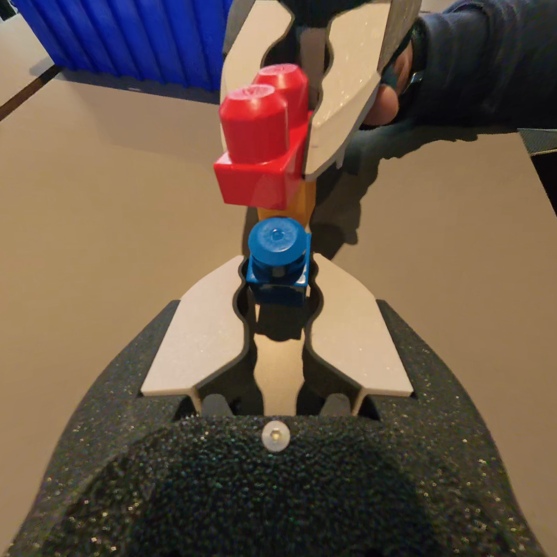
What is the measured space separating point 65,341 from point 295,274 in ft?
0.536

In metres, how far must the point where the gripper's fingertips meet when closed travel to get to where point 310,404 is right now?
0.091

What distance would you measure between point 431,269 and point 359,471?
18.5 centimetres

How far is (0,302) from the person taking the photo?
16.8 cm

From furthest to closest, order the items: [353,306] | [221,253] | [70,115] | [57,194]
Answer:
[70,115] → [57,194] → [221,253] → [353,306]

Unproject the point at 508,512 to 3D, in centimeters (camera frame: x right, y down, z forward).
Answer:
(4.2, 4.2, 4.2)

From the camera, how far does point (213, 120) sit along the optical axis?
0.895ft

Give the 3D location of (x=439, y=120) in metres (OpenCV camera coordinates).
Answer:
(0.185, -0.182, 0.268)

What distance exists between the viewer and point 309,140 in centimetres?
10.7

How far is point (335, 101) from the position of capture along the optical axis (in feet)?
0.350

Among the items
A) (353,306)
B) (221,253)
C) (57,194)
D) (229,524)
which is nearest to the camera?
(229,524)

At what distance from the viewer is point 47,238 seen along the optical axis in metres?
0.194

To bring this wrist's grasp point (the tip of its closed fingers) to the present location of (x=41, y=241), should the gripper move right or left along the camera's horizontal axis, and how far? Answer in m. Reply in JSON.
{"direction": "left", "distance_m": 0.194}

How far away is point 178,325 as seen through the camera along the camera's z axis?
8.0cm

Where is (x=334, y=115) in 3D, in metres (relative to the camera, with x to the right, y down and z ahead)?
(0.025, -0.074, 0.106)

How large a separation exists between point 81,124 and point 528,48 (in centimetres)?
45.2

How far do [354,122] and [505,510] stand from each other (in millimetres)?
134

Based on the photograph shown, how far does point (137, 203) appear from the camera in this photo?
21.3 centimetres

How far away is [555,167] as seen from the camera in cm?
24.7

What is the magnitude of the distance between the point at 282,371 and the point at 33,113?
1.310 ft

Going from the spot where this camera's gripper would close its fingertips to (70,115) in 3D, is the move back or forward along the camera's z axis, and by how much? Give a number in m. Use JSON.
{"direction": "forward", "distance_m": 0.127}

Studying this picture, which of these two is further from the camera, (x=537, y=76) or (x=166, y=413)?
(x=537, y=76)

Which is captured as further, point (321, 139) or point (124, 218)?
point (124, 218)

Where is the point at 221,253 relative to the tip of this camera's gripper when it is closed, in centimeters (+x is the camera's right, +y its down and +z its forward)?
(-4.6, -0.9, 4.9)

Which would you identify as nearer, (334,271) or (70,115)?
(334,271)

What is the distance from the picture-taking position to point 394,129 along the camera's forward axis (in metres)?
0.271

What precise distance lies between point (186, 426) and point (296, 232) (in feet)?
0.262
